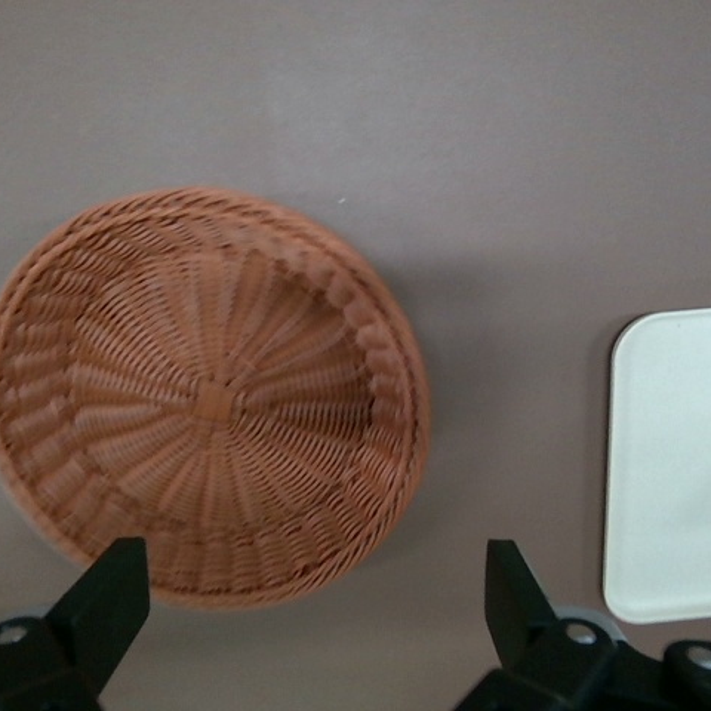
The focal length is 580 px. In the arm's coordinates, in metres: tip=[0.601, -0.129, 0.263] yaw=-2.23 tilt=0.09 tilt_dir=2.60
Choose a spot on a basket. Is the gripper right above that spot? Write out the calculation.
Basket: pixel (203, 388)
Spot straight below the gripper: (340, 348)
Offset right in the image ≈ -0.100 m
Offset up in the image ≈ -0.028 m
Image right, in the arm's axes = (cos(yaw), sin(yaw)) = (cos(-2.23), sin(-2.23)) = (-0.612, -0.790)
Image up, in the arm's axes = (-sin(yaw), cos(yaw)) = (0.790, -0.612)
Move = offset right × image right + offset up × image up = -0.100 × (-0.612, -0.790) + (-0.028) × (0.790, -0.612) = (0.039, 0.096) m
Target = tip + move = (0.601, -0.129) + (0.039, 0.096) = (0.640, -0.033) m
Length of the move = √(0.039² + 0.096²) = 0.104 m
Lined up (within 0.02 m)? 0.104 ≥ 0.02, so no
